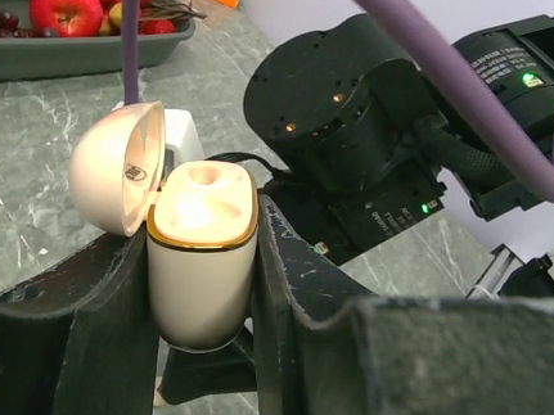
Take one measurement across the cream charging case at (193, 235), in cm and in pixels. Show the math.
Actual span ≈ 5.2 cm
Endpoints: (111, 113), (246, 315)
Span in the image = √((246 - 111)² + (315 - 113)²) = 243 px
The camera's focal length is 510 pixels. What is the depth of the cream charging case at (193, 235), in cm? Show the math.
Depth = focal length × actual span / span in the image = 510 × 5.2 / 243 = 10.9 cm
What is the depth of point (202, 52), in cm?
75.8
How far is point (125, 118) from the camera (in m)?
0.104
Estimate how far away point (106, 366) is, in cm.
7.1
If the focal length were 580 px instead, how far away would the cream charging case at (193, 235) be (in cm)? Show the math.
Depth = focal length × actual span / span in the image = 580 × 5.2 / 243 = 12.4 cm
